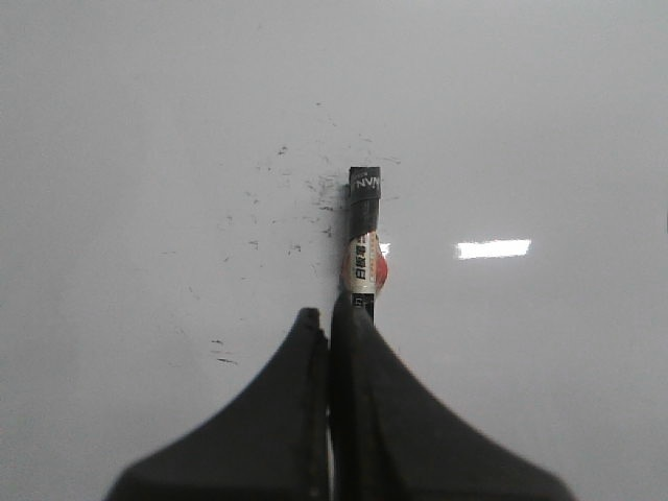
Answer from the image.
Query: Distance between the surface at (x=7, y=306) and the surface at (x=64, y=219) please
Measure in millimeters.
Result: 68
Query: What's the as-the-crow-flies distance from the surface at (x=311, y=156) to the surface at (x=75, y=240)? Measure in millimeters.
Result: 170
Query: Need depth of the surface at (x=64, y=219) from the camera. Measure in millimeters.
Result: 350
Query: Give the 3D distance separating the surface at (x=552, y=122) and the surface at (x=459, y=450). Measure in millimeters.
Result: 339
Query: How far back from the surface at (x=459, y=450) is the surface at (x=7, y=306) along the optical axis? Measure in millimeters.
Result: 280
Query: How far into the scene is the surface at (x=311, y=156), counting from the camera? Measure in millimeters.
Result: 355
